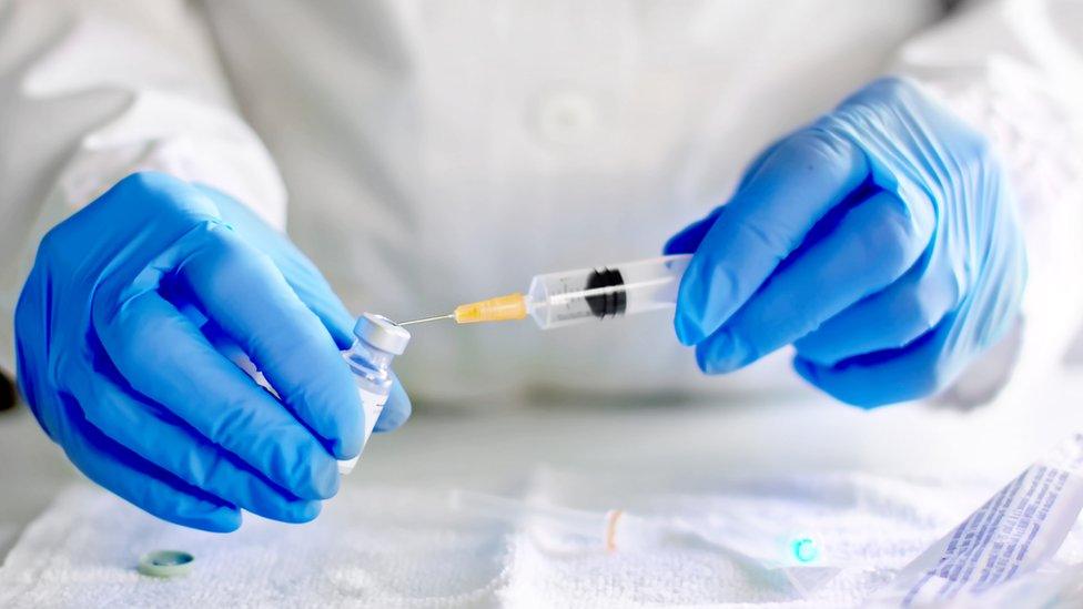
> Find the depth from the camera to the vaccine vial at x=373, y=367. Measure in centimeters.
The vaccine vial at x=373, y=367 sits about 42.6 cm away.
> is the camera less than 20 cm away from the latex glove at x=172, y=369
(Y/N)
N
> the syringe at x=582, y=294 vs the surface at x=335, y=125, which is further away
Looks like the surface at x=335, y=125.
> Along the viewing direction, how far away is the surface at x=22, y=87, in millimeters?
490 mm from the camera.
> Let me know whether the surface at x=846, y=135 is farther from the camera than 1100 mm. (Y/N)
N
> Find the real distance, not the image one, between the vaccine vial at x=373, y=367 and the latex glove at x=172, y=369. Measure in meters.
Somewhere around 0.052 m.
